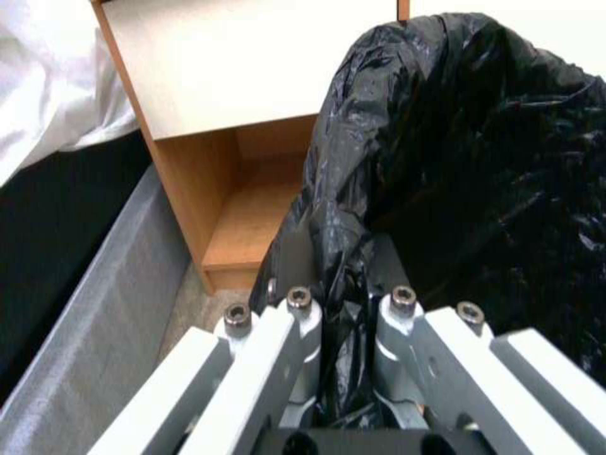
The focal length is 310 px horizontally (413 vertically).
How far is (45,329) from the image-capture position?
1.301 feet

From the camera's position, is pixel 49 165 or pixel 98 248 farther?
pixel 98 248

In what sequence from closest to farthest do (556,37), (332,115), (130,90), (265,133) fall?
1. (332,115)
2. (556,37)
3. (130,90)
4. (265,133)

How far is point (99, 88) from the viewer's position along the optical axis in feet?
1.515

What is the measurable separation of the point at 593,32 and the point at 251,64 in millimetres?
404

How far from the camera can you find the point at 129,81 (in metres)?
0.429

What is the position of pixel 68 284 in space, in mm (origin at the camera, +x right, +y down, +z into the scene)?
(-330, 58, 432)

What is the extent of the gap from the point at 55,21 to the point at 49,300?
0.263 meters

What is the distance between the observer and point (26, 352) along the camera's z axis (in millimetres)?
370

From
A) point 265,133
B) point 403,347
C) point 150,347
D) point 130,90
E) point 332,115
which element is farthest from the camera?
point 265,133

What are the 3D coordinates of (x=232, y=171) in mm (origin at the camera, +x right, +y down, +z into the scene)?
(-167, -106, 752)

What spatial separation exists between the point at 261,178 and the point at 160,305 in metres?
0.314

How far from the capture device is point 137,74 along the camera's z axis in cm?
42.2

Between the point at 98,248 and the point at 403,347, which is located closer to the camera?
the point at 403,347

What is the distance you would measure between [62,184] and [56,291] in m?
0.110

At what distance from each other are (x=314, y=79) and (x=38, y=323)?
0.421m

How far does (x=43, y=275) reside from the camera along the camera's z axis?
392 mm

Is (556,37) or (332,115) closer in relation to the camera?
(332,115)

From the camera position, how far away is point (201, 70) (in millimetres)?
410

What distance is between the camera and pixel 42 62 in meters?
0.301

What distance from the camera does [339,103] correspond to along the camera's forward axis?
0.473ft

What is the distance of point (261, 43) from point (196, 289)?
1.348 ft

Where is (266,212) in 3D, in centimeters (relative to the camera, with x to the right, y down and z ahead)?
(-7.5, -2.7, 66.3)
